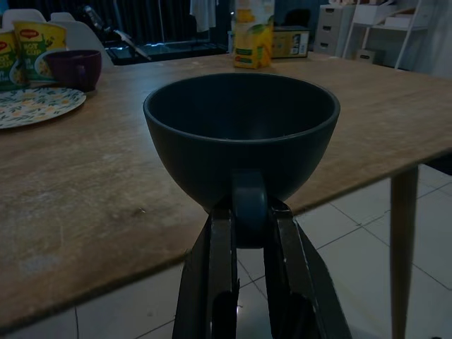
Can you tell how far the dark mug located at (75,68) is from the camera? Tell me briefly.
Depth: 48.0cm.
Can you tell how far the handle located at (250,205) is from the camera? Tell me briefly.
Depth: 9.2cm.
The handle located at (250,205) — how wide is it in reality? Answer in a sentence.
My estimate is 1.1cm.
